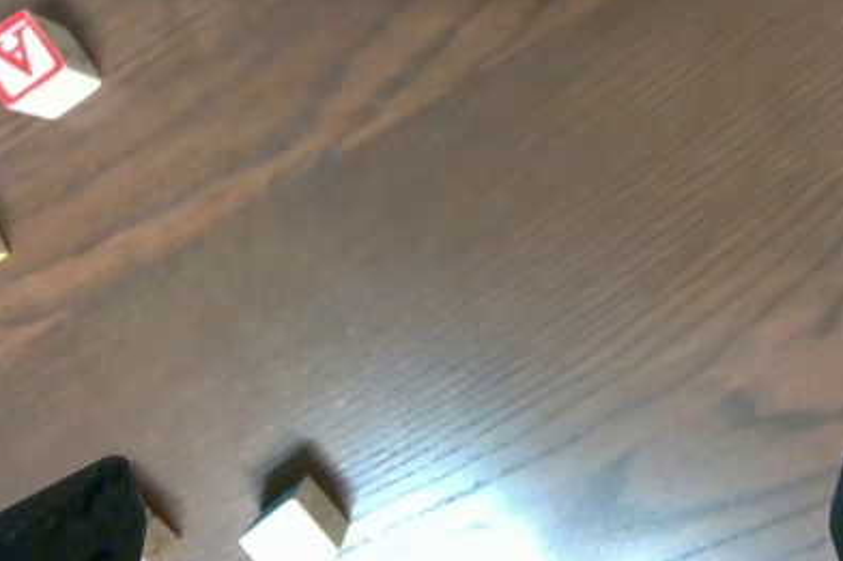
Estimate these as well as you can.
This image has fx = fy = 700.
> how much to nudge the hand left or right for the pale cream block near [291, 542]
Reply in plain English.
My estimate is 0.076 m to the left.
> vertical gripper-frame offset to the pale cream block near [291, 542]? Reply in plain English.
Shift 0.155 m down to line up.
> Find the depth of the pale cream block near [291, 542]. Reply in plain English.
0.287 m or so.
